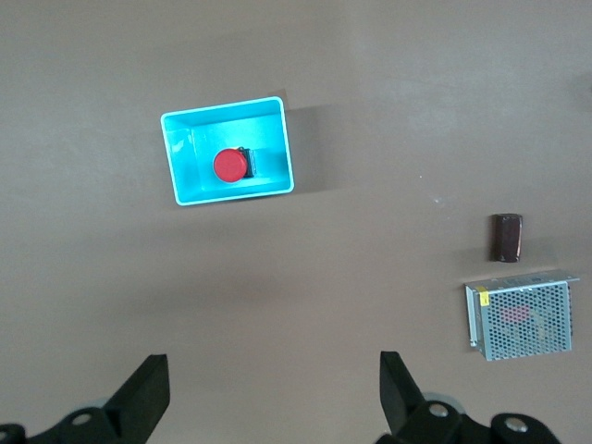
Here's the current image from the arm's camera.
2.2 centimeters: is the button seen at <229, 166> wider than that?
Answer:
yes
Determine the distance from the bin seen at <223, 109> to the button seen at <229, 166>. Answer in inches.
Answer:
about 2.7 inches
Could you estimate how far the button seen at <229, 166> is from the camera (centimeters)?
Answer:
about 41.9 centimeters
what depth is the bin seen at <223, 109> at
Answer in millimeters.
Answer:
about 424 millimeters
